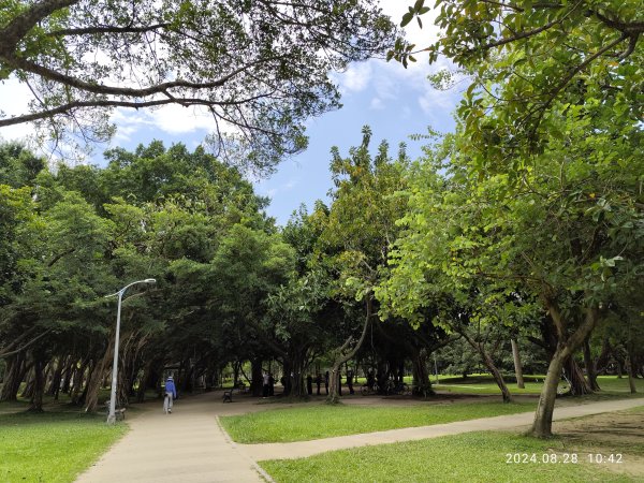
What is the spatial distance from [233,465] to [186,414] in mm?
12505

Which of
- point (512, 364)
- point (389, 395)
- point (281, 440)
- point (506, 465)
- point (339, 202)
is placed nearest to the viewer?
point (506, 465)

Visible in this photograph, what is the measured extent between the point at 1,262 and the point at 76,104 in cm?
1088

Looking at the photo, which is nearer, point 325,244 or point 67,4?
point 67,4

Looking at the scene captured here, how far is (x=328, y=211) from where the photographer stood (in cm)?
2161

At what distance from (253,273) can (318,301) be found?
10.8ft

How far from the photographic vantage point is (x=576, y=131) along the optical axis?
8617mm

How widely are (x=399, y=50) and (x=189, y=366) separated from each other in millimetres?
43239

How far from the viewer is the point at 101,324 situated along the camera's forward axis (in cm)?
1880

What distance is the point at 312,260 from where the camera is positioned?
67.4ft

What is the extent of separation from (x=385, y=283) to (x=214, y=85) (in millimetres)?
6670

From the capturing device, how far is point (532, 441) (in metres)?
10.1

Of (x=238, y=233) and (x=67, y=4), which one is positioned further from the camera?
(x=238, y=233)

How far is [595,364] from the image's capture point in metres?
30.4

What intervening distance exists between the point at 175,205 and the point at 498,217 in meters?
16.0

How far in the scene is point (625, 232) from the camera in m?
5.27

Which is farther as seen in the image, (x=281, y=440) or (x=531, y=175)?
(x=281, y=440)

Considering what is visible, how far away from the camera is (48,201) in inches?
845

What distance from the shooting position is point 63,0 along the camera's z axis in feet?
18.0

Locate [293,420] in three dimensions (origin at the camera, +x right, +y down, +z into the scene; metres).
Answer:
(-0.89, 5.59, 15.24)

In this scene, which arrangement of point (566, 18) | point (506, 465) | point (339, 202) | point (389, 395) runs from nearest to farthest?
1. point (566, 18)
2. point (506, 465)
3. point (339, 202)
4. point (389, 395)

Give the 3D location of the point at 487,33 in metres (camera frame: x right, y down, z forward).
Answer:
(1.36, -1.70, 3.98)

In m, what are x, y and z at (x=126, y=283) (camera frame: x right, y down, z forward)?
(-7.81, 1.69, 19.44)
